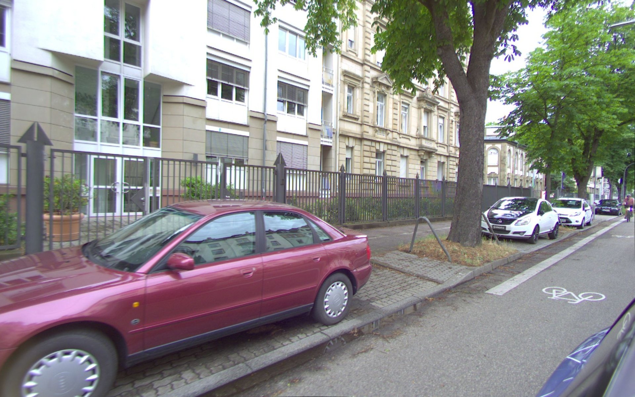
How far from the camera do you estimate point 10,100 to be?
387 inches

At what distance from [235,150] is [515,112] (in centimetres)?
1261

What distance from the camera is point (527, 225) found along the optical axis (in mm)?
10285

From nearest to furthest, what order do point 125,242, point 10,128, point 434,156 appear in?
point 125,242 < point 10,128 < point 434,156

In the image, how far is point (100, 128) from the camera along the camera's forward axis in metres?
13.0

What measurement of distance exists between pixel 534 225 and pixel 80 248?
459 inches

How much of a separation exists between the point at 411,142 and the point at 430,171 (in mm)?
3607

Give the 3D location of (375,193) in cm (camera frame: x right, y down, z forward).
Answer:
(240, -6, 1264)

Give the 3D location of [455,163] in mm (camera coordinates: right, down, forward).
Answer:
(13015, -2764, 30089)

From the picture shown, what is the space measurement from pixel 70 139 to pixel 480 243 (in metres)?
13.1

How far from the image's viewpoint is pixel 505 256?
25.0ft

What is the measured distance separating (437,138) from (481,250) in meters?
21.3

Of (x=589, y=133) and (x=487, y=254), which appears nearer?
(x=487, y=254)

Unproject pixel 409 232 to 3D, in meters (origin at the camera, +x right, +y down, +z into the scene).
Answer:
(3.24, 1.22, 11.03)

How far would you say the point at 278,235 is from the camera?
4.42 metres

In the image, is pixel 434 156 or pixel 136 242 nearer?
pixel 136 242

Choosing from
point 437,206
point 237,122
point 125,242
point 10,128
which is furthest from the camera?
point 437,206

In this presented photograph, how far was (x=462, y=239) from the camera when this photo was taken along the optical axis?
8.16 m

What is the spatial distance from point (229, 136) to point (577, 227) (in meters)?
16.1

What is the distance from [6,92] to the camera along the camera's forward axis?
977 cm

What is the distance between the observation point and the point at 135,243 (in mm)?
3554

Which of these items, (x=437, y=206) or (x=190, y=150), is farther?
(x=437, y=206)

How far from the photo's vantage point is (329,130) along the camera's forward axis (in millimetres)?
19221
